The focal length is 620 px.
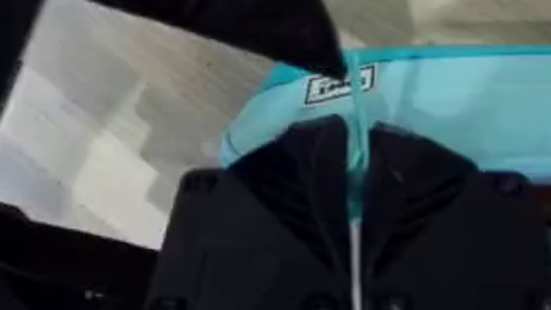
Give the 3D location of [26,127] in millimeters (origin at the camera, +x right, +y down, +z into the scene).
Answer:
(-147, -17, 390)

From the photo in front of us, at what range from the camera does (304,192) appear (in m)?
0.167

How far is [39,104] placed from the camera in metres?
0.385

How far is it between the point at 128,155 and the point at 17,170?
76 millimetres

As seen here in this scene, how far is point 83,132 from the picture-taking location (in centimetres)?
37.8

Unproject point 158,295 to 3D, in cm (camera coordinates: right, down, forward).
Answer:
(-2.4, 3.0, 14.0)

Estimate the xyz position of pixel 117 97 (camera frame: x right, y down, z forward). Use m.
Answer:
(-0.089, -0.034, 0.367)

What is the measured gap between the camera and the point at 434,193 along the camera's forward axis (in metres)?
0.164

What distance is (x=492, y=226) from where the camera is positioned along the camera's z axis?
14.6cm

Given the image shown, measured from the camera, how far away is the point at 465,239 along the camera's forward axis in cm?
14.3

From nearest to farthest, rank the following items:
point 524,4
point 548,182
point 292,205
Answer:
point 292,205, point 548,182, point 524,4

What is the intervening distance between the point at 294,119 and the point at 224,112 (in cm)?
11.7

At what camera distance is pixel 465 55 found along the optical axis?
9.08 inches

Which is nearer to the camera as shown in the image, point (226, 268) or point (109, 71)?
point (226, 268)

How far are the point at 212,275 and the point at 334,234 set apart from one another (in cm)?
3.0

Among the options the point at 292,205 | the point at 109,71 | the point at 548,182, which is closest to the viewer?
the point at 292,205

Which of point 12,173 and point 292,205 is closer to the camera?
point 292,205

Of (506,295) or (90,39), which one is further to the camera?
(90,39)

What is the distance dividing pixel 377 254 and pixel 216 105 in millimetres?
213

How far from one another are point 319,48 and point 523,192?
84 millimetres

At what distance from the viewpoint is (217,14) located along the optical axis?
0.184 meters

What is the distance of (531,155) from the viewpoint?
19.8 cm

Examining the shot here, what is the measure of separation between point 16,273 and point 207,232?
9.0 centimetres
